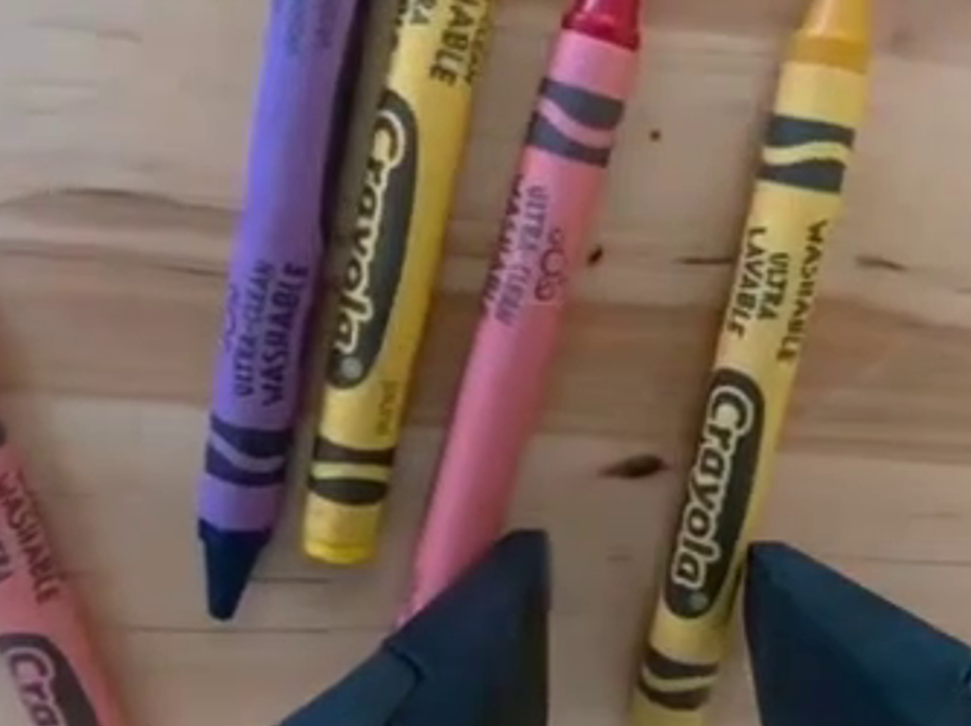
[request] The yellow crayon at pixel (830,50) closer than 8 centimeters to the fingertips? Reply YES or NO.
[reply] YES.
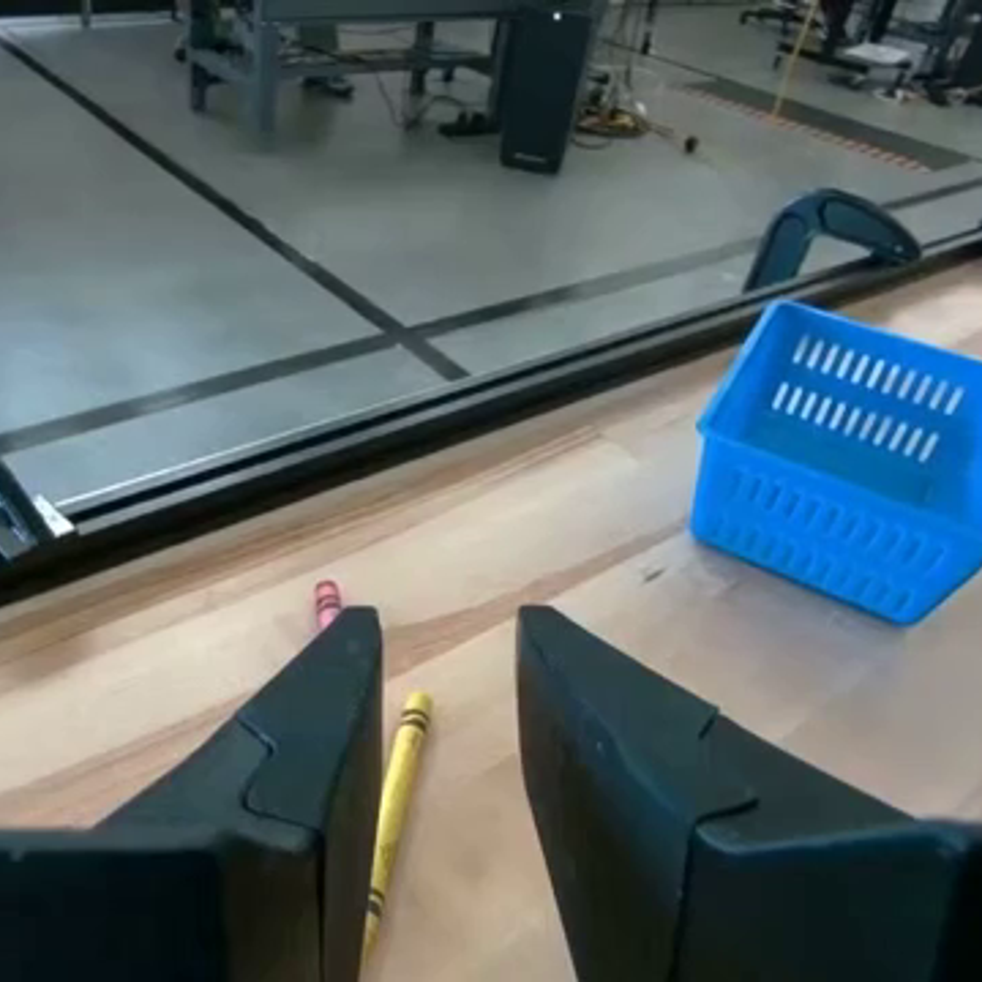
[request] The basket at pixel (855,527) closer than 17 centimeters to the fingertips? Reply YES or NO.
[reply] NO.
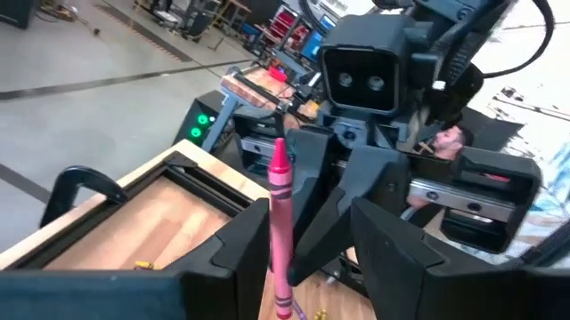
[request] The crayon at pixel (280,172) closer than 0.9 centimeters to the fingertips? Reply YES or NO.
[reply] NO.
